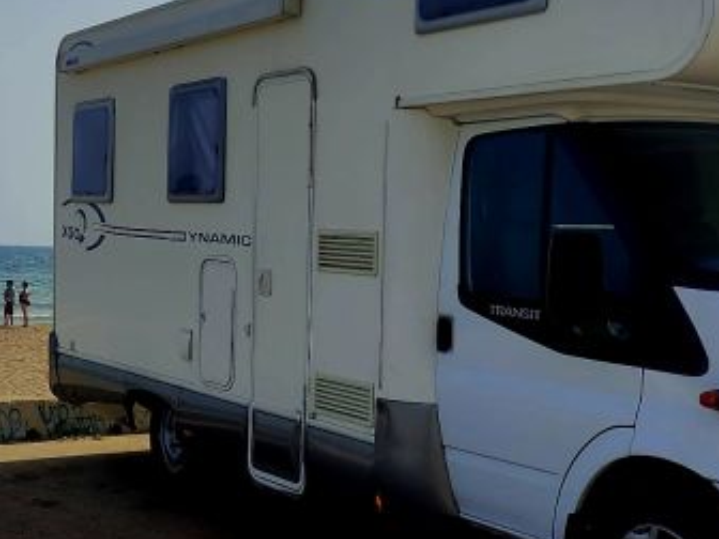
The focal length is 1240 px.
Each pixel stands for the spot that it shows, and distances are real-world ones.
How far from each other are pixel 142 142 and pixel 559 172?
373 centimetres

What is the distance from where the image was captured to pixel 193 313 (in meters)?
7.49

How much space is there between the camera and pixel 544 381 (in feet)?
16.5

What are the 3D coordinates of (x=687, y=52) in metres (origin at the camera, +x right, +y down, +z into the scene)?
(1.17, -0.77, 4.44)

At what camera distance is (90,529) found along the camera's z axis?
288 inches

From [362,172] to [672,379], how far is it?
7.04 feet

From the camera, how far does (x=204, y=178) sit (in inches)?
291

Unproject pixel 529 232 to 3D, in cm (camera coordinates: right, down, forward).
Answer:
(71, -15, 516)

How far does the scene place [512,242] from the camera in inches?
206

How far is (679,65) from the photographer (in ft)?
14.7

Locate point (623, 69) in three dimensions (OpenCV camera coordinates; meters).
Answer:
(0.99, -0.75, 4.67)

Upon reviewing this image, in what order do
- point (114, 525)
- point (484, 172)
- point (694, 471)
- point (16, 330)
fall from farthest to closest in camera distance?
point (16, 330), point (114, 525), point (484, 172), point (694, 471)

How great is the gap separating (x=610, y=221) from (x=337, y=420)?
6.62 feet

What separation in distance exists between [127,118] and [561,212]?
158 inches

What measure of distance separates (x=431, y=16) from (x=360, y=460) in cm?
212

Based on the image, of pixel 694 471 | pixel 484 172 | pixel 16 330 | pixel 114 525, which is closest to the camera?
pixel 694 471

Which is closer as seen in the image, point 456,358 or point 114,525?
point 456,358

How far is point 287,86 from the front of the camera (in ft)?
21.6

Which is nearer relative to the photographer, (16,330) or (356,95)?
(356,95)

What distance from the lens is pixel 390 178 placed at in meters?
5.92

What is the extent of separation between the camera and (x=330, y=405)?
6.27 metres

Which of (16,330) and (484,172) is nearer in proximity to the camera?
(484,172)

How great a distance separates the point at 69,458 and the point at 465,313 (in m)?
5.00
